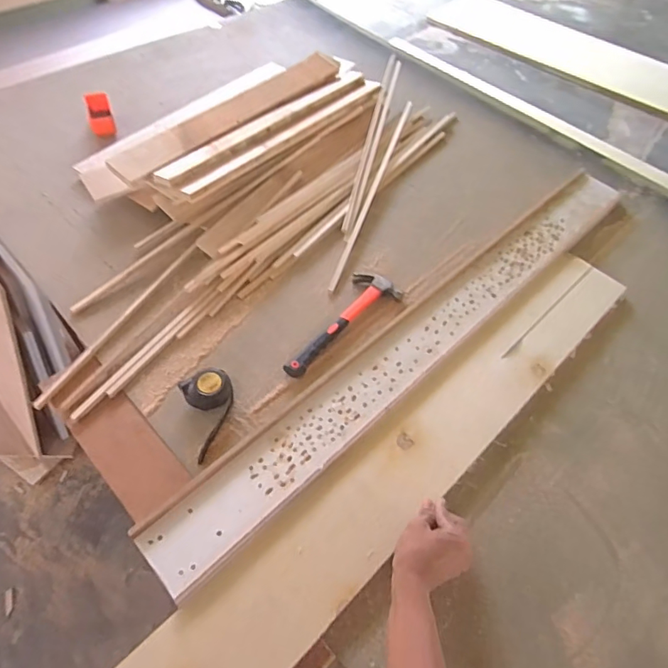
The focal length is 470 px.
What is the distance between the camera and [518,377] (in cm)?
77.3

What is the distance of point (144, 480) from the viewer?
0.660m

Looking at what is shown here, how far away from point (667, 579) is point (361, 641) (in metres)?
0.408

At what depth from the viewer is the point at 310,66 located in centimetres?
116.5

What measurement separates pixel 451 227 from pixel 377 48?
2.576 ft

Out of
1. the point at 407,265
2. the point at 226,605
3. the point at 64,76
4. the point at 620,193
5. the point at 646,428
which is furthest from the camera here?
the point at 64,76

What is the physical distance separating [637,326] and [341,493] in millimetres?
607

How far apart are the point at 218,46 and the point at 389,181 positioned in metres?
0.716

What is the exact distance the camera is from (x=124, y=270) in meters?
0.849

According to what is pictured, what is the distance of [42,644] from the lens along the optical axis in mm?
1171

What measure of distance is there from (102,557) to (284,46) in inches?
60.09

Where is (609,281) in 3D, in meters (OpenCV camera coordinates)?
(0.520, -0.099, 0.895)

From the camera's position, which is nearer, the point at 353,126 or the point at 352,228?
the point at 352,228

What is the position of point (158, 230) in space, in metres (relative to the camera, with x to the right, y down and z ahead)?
(-0.332, -0.195, 0.898)

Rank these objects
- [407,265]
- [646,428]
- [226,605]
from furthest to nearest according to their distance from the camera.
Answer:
[407,265]
[646,428]
[226,605]

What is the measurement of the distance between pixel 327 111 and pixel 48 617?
142.2 cm

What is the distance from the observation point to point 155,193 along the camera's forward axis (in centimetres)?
93.0

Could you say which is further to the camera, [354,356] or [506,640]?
[354,356]

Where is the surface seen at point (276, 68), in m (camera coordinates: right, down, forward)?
(-0.145, -0.668, 1.197)

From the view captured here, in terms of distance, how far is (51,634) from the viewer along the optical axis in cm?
118.3

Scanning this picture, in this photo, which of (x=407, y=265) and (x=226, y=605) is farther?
(x=407, y=265)

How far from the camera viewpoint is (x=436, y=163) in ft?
3.562

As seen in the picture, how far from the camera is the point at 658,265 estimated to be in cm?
100.5
